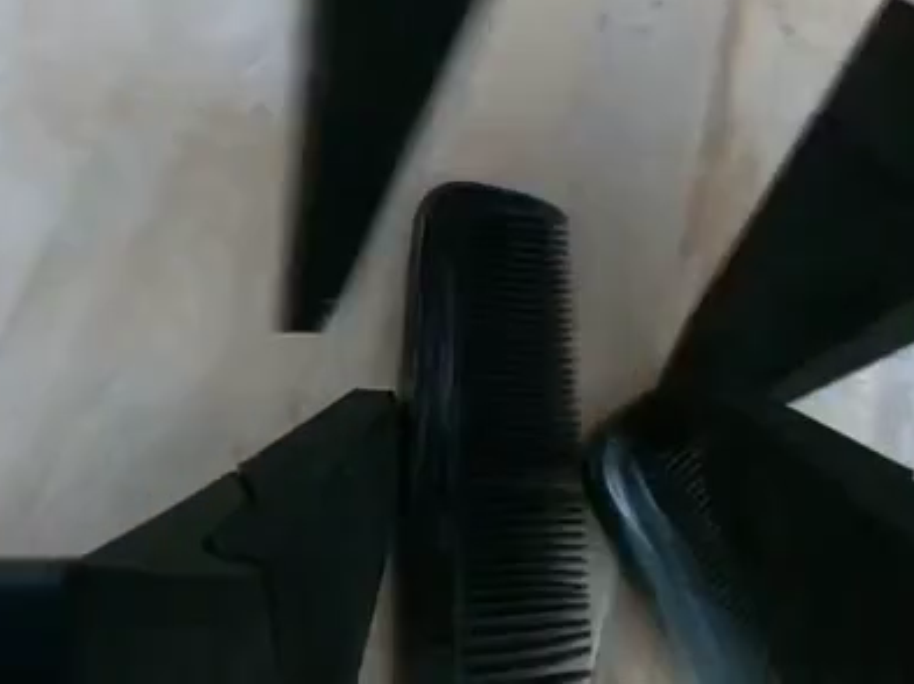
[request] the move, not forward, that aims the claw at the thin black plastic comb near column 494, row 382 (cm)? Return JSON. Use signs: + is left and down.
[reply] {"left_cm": 0.8, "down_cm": -0.8}
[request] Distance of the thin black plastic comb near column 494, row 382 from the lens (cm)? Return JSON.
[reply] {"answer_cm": 10.0}
